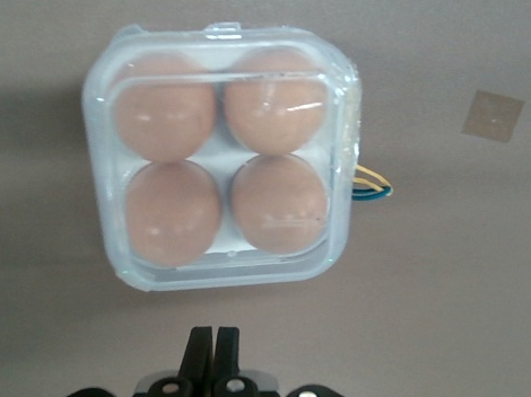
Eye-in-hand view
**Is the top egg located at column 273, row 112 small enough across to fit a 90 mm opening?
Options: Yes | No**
Yes

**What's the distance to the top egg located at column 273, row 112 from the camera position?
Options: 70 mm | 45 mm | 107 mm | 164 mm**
164 mm

